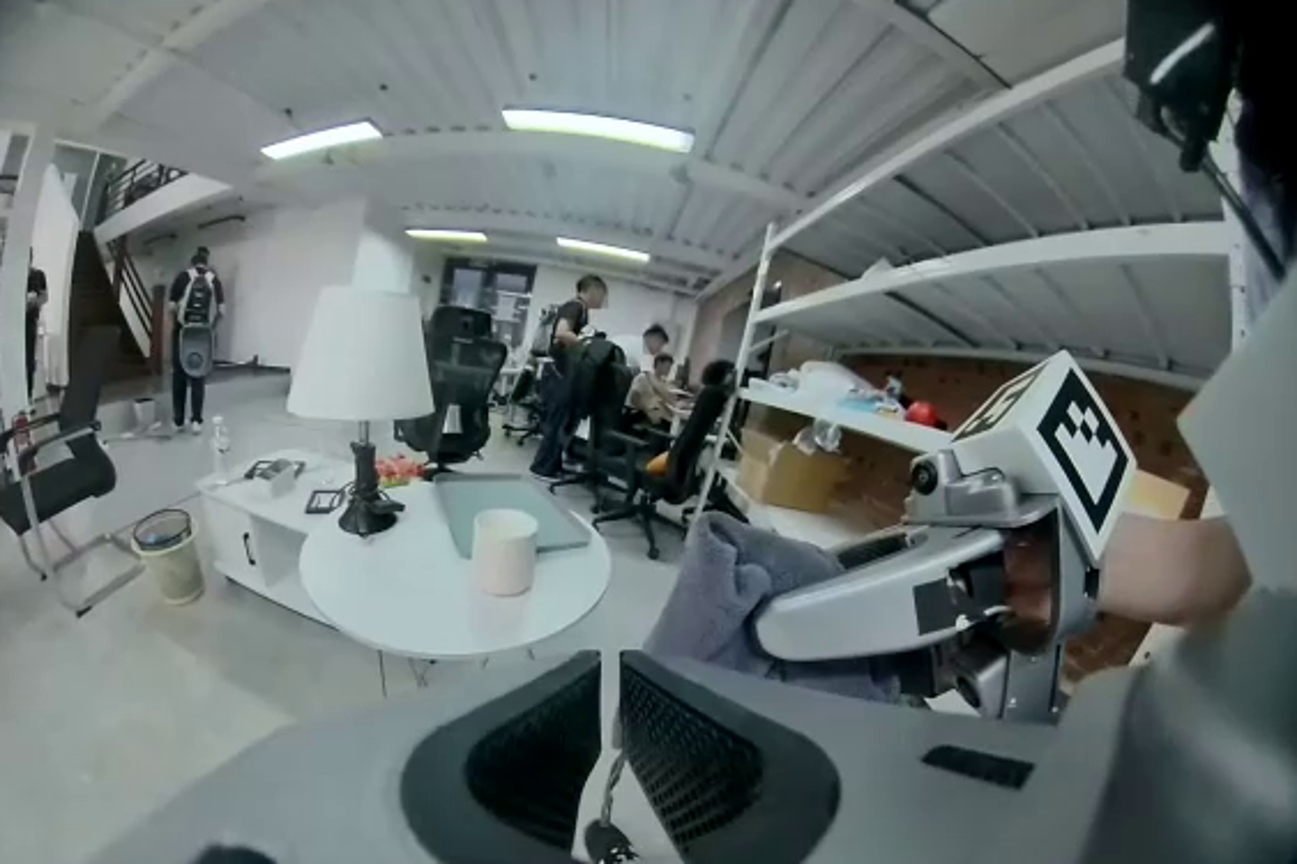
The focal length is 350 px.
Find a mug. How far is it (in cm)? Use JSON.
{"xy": [507, 551], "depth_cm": 41.7}
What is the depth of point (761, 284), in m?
1.65
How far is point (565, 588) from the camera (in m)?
0.47
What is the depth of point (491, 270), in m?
4.67
